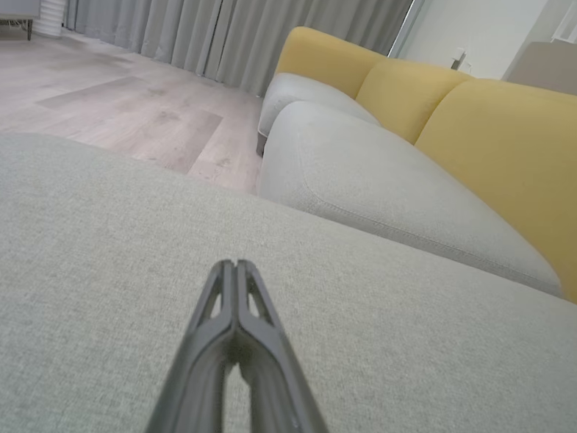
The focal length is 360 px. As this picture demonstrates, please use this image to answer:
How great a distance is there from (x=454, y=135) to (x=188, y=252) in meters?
1.368

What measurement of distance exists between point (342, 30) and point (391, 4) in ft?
1.448

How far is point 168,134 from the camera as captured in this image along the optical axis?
65.04 inches

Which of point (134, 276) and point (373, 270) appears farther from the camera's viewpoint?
point (373, 270)

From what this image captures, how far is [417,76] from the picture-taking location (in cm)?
190.7

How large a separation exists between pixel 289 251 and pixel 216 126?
187.5 cm

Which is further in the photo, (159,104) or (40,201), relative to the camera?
(159,104)

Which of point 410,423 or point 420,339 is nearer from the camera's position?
point 410,423

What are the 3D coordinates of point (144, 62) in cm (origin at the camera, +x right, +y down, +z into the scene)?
(-125.2, -135.3, 306.0)

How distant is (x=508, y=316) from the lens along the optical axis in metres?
0.367

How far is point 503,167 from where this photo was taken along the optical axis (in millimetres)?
1098

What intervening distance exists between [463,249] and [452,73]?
1.342 meters

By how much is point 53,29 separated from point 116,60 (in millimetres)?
524

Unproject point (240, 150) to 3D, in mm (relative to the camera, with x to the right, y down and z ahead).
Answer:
(-245, -335, 1834)

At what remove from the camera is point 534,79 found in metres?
1.615

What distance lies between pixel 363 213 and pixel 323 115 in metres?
0.712

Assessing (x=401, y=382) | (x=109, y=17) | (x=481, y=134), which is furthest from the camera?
(x=109, y=17)

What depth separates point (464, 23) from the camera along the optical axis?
231.5cm

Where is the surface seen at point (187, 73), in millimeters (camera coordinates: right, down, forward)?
(-919, -1311, 3264)

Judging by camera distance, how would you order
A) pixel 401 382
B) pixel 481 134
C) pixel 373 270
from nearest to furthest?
pixel 401 382 → pixel 373 270 → pixel 481 134

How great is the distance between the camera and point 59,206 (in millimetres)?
257

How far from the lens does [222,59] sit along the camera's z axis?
3.414 metres

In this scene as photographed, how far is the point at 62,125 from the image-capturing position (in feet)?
4.228
